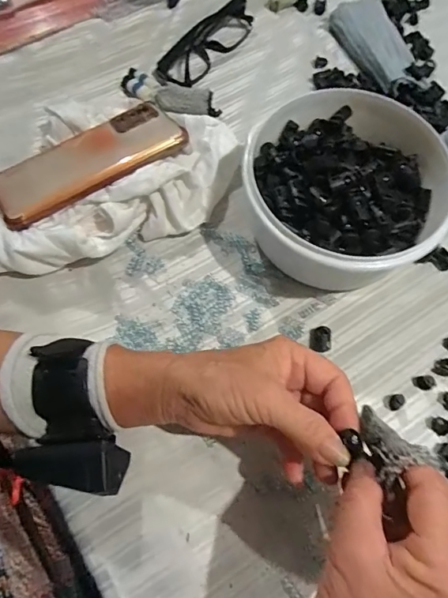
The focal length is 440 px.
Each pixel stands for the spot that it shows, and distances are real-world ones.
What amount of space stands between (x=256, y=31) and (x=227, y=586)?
533 mm

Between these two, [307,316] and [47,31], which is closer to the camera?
[307,316]

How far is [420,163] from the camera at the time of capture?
367 millimetres

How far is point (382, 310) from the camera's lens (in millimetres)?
369

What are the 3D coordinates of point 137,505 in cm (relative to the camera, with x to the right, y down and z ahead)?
(-5.9, 14.1, 30.1)

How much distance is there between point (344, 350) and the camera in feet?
1.170

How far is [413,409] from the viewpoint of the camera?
339mm

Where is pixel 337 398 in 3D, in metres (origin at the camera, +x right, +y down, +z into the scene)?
(0.070, 0.061, 0.268)

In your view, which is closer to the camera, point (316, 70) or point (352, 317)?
point (352, 317)

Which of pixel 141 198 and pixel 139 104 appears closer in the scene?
pixel 141 198

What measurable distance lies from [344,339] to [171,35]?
0.376m

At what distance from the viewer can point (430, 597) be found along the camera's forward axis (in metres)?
0.183

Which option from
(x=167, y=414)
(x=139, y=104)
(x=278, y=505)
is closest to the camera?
(x=167, y=414)

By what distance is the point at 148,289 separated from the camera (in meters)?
0.372

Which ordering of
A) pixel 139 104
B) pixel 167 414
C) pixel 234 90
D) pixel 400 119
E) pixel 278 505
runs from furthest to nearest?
pixel 234 90
pixel 139 104
pixel 400 119
pixel 278 505
pixel 167 414

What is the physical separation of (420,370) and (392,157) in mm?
178

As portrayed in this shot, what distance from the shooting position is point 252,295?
0.371 metres

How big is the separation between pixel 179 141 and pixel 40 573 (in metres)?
0.363

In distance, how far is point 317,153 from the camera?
344mm

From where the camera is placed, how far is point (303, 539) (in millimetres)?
301

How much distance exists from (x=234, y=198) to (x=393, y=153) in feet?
0.462

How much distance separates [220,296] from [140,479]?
15.3 centimetres

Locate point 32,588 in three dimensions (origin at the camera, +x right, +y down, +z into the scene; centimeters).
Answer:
(-14.1, 21.3, 32.6)
